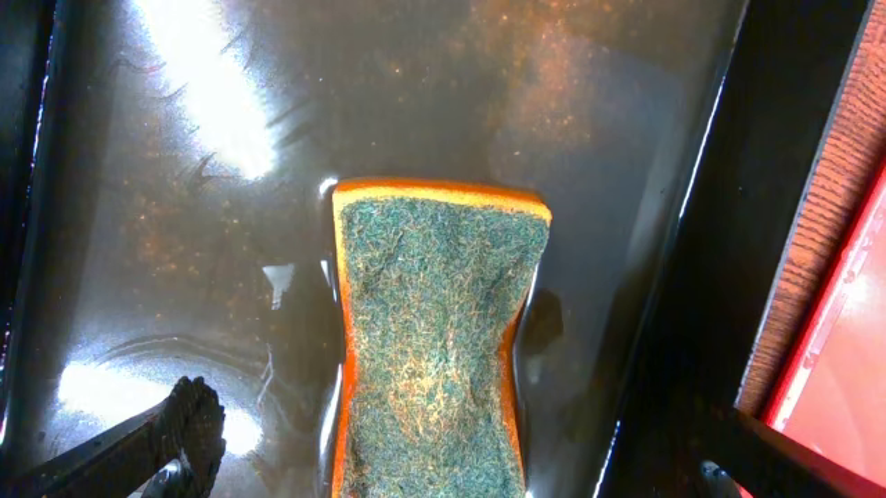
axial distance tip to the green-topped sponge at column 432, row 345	2.2 cm
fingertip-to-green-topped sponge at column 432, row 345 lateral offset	Left by 0.3 cm
